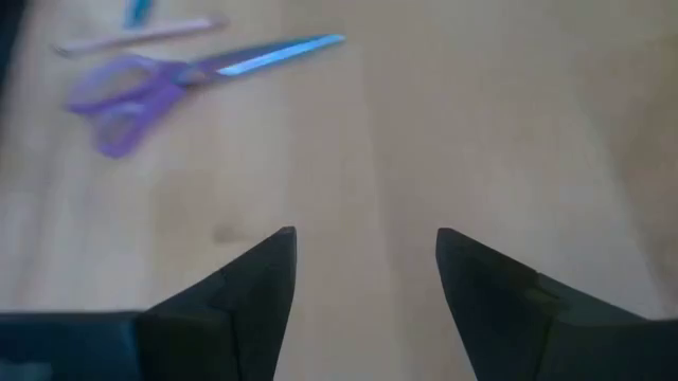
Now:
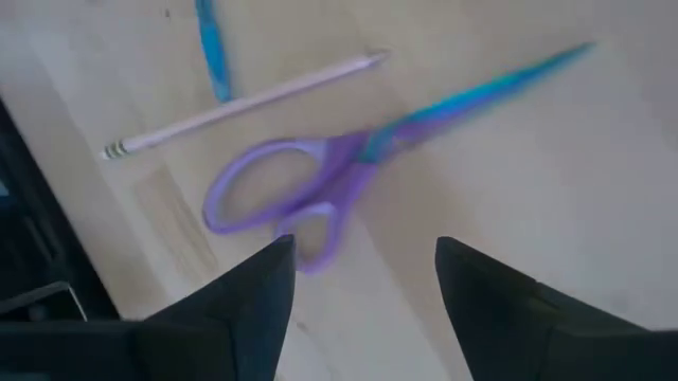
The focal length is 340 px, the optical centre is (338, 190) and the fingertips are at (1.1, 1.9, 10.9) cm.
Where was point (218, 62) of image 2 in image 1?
[140, 7]
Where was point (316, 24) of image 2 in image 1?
out of view
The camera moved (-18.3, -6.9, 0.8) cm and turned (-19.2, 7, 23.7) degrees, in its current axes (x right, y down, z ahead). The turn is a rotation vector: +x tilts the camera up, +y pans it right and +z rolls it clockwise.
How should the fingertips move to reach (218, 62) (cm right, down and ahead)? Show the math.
Match in image 1: (140, 7)
Lens distortion: small
With the camera's turn undone = (140, 7) rotated by (19.2, -7, -23.7) degrees = (-91, -53)
Parallax in x = -91 − 218 = -309 px
Pixels from centre = -91 − 338 = -429 px
Depth = (focal length × move right − pixels from centre × move ahead) ÷ parallax = (340 × (-18.3) − (-429) × 0.8) ÷ (-309) = (-6222 − (-343.2)) ÷ (-309) = -5878.8 ÷ (-309) = 19.0 cm
Right of the camera = (x − centre x) × depth ÷ focal length = (218 − 338) × 19.0 ÷ 340 = -6.7 cm
Down from the camera = (y − centre y) × depth ÷ focal length = (62 − 190) × 19.0 ÷ 340 = -7.2 cm
From the fingertips = (right, down, depth) − fingertips = (-6.7, -7.2, 19.0) − (1.1, 1.9, 10.9) = (-7.8, -9.1, 8.1) cm
Between the fingers? no
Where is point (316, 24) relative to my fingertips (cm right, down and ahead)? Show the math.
Match in image 1: out of view, so can't triangulate
Depth ≈ 17.2 cm
Right of the camera = (x − centre x) × depth ÷ focal length = (316 − 338) × 17.2 ÷ 340 = -1.1 cm
Down from the camera = (y − centre y) × depth ÷ focal length = (24 − 190) × 17.2 ÷ 340 = -8.4 cm
From the fingertips = (right, down, depth) − fingertips = (-1.1, -8.4, 17.2) − (1.1, 1.9, 10.9) = (-2.2, -10.3, 6.3) cm
Between the fingers? no
